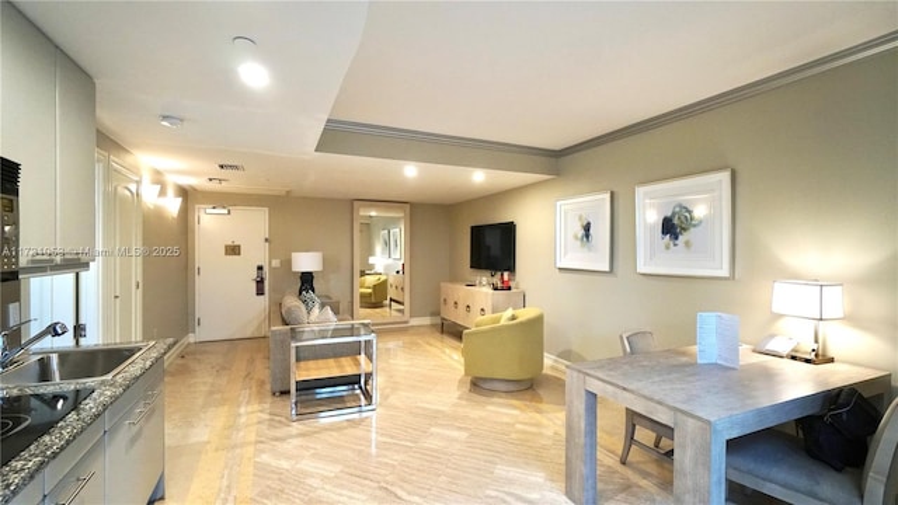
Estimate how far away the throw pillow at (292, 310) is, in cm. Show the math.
Endpoints: (292, 294), (292, 325)
Real size ≈ 32.1 cm
Size in pixels = 325 − 294 = 31 px
Focal length ≈ 400 px
Depth = focal length × real size / size in pixels = 400 × 32.1 / 31 = 414.2 cm
